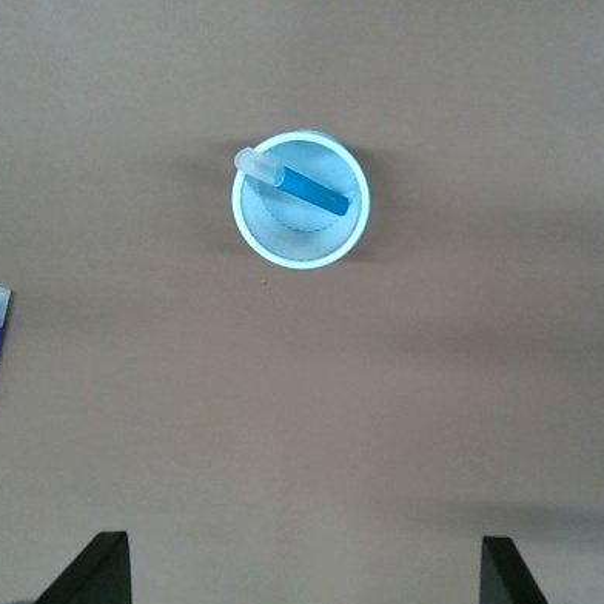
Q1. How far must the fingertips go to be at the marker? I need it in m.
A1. 0.302 m

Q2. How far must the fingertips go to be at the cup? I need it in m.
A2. 0.311 m

